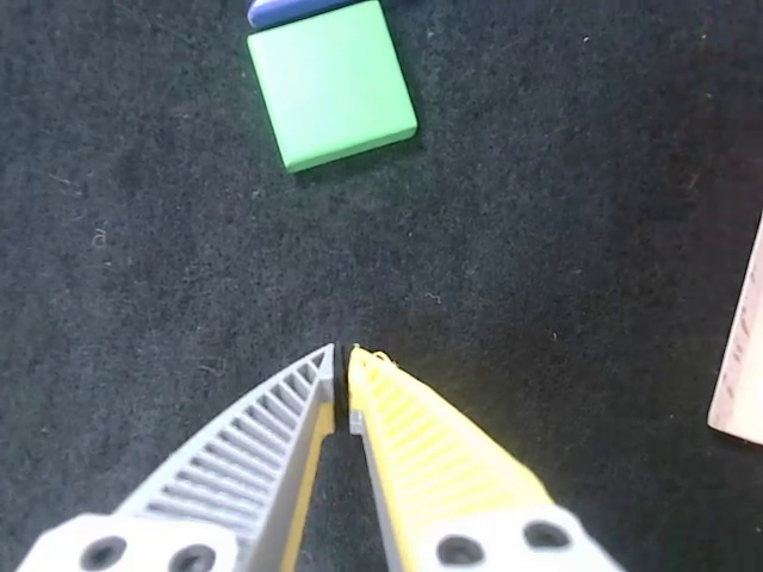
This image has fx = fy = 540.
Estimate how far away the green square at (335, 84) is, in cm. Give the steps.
Actual span ≈ 3.8 cm
Edges: (267, 105), (398, 66)
Span in pixels = sqrt((398 - 267)^2 + (105 - 66)^2) = 137 px
Distance from the camera = focal length * actual span / span in pixels = 540 * 3.8 / 137 = 15.0 cm
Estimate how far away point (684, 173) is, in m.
0.15
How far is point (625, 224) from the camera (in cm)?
15.5
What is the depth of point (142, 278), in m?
0.16
